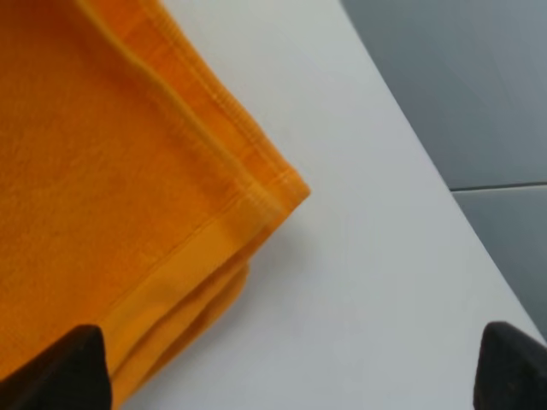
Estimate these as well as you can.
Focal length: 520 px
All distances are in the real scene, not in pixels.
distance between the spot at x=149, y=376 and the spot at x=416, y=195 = 227 mm.
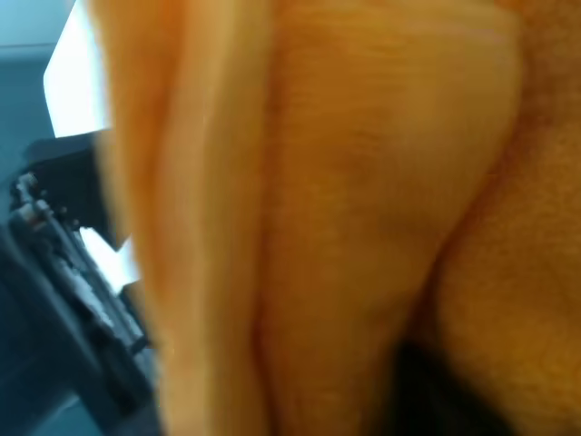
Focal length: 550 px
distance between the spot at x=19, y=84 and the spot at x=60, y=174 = 606 mm.
